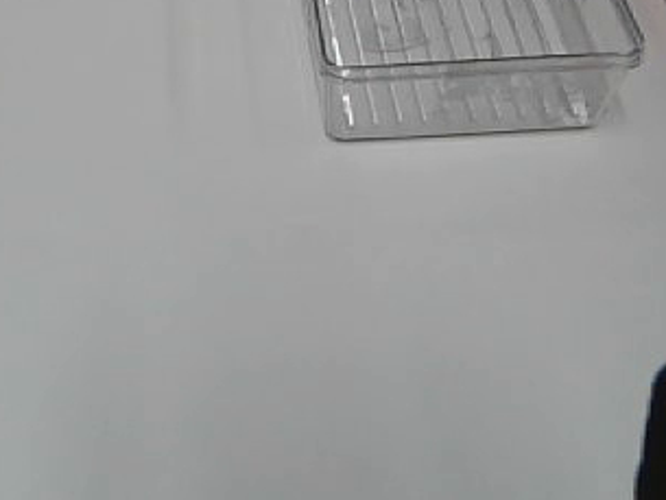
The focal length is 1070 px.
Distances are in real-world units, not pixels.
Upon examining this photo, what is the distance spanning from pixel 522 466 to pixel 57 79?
264 millimetres

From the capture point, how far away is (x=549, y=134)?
0.49 meters

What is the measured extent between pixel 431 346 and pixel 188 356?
0.09 m

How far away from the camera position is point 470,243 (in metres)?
0.45

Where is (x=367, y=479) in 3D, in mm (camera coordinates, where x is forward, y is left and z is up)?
(387, -11, -79)

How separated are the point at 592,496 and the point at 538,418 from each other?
3.2 cm

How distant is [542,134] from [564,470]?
0.523 feet

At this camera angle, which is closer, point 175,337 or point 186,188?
point 175,337

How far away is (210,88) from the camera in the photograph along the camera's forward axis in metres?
0.49

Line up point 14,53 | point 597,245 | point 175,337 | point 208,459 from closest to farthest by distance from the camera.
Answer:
point 208,459 < point 175,337 < point 597,245 < point 14,53

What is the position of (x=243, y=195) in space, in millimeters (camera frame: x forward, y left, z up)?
(457, 38, 23)

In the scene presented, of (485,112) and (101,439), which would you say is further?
(485,112)

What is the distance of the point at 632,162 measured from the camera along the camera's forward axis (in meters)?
0.48

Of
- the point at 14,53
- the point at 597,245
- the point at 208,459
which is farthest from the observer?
the point at 14,53

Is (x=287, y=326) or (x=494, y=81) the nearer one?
(x=287, y=326)

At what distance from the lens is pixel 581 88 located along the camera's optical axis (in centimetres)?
47.2

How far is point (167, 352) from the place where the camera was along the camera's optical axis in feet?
1.34

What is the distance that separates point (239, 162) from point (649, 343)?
179mm

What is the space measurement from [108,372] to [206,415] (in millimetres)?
41

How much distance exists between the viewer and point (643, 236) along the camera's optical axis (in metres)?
0.46

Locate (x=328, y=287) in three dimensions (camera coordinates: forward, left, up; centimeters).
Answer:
(43.3, 0.2, -1.5)

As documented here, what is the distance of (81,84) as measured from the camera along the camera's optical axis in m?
0.49

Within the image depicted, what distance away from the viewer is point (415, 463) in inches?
15.43
